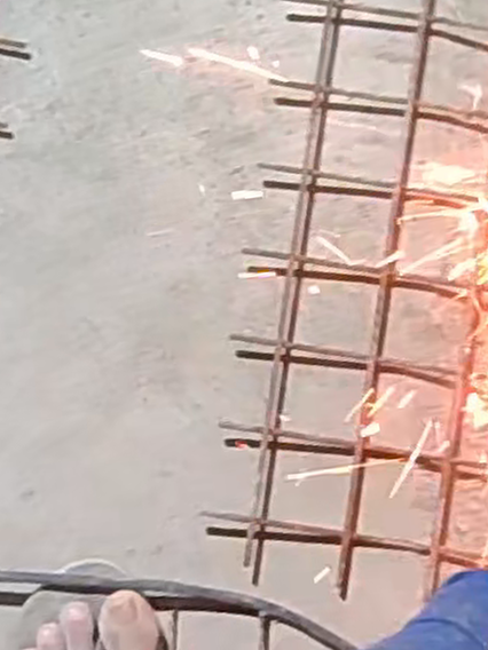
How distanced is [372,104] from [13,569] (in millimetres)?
369

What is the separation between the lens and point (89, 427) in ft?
1.890

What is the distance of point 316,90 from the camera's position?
22.23 inches

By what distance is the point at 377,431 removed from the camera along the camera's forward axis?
0.572 m

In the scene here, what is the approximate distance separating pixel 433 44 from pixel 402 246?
13.2 centimetres

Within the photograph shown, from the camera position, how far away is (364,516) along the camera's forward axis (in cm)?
58.1

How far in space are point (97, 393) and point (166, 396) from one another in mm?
45

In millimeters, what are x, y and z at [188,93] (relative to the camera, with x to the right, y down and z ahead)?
(-36, -151, 572)

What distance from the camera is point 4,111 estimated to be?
56.5 centimetres

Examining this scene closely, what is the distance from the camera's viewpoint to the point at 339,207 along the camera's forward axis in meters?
0.572

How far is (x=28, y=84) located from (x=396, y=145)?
241mm

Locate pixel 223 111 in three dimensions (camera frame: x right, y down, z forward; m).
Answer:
(-0.013, -0.139, 0.573)

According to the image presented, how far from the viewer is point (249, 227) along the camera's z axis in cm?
57.3

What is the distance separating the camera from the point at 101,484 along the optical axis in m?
0.573

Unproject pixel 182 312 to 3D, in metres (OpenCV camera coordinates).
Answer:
(-0.040, -0.008, 0.575)

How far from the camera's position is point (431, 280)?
22.62 inches

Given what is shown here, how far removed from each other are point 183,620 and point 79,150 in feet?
1.005

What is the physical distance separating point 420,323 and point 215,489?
166 millimetres
